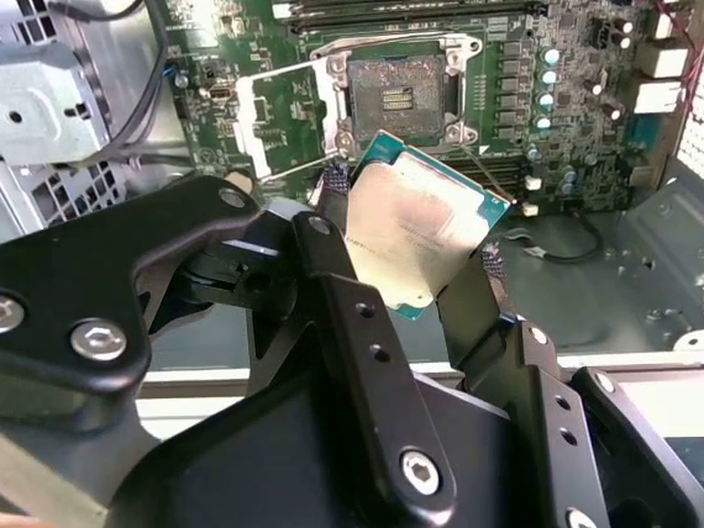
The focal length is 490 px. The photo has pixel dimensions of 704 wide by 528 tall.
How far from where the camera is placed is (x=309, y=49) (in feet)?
0.97

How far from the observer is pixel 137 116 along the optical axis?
0.888 ft

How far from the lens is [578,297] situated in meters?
0.28

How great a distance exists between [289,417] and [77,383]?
0.03 meters

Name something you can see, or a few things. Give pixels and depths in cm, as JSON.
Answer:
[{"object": "cpu", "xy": [424, 215], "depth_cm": 14.2}]

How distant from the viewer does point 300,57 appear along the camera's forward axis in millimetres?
297

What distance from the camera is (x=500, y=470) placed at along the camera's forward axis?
77 mm

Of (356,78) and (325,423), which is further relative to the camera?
(356,78)

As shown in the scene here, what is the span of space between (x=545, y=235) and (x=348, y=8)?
19.2 centimetres

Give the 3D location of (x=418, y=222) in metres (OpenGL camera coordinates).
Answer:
(0.019, 0.012, -0.144)

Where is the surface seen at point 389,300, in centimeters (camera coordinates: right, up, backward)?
(1.2, -1.2, -15.9)

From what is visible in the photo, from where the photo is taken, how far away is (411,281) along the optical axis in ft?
0.51

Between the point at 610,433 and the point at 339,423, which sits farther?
the point at 610,433

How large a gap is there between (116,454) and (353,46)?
0.905ft

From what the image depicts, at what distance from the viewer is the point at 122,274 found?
2.91 inches

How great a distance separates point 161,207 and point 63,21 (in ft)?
0.95

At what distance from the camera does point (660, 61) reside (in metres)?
0.26

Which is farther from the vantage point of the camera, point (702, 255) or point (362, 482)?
point (702, 255)
